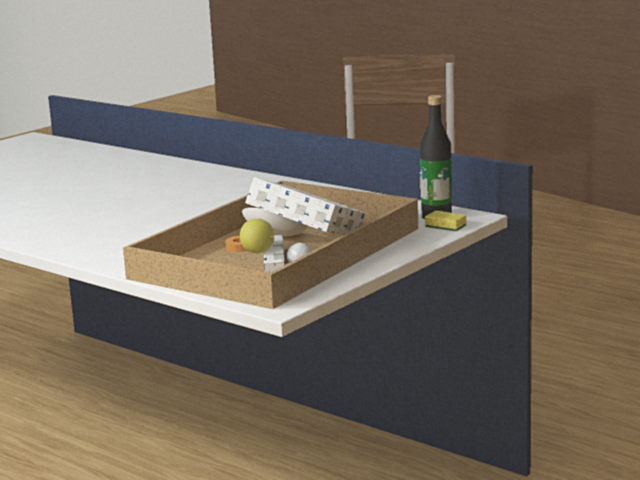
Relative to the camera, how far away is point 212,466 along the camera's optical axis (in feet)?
11.665

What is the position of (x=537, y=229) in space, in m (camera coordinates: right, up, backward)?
(0.931, 0.045, -5.457)

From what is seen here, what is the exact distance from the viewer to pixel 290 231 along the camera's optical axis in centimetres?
297.9

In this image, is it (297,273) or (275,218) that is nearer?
(297,273)

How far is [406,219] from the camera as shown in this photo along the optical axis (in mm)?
3007

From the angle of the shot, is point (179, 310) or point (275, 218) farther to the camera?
point (179, 310)

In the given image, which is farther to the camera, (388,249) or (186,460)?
(186,460)

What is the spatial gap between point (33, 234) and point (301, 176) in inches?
33.00

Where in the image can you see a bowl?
[277, 221]

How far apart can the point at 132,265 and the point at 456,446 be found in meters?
1.217

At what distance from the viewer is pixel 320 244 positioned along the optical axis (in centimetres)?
297.3

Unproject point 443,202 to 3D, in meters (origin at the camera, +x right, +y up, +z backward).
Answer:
(0.301, 0.091, -3.104)

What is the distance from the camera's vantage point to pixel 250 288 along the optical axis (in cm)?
261.1

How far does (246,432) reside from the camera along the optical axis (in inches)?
147.49

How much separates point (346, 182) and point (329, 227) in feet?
2.610

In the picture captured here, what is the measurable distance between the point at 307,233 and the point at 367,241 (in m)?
0.233

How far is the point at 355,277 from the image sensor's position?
275.5 centimetres

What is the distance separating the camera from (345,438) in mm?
3681

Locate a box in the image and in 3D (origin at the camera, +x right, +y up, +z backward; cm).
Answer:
(304, 207), at (-3.4, 7.1, -279.4)
